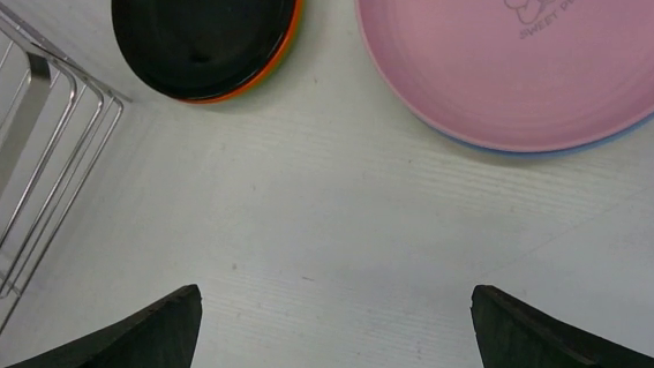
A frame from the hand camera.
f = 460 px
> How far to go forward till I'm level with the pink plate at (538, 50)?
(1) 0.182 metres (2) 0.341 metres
(1) 0.182 metres
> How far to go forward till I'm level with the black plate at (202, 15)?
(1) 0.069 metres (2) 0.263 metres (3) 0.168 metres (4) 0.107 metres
(2) 0.263 metres
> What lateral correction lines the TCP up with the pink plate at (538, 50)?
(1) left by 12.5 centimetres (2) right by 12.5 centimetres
(2) right by 12.5 centimetres
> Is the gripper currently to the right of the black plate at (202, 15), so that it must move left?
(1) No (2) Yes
(2) Yes
